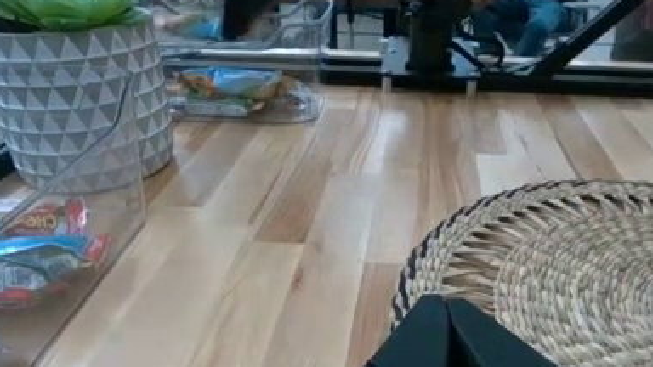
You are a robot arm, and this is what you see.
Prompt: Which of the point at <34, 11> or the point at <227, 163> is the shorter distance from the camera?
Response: the point at <34, 11>

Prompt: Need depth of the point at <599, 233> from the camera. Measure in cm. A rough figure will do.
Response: 39 cm

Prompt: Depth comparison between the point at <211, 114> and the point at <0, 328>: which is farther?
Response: the point at <211, 114>

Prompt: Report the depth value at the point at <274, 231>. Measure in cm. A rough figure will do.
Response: 42 cm

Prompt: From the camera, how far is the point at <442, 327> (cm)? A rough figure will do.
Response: 9 cm

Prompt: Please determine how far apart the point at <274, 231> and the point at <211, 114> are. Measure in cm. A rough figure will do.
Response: 26 cm

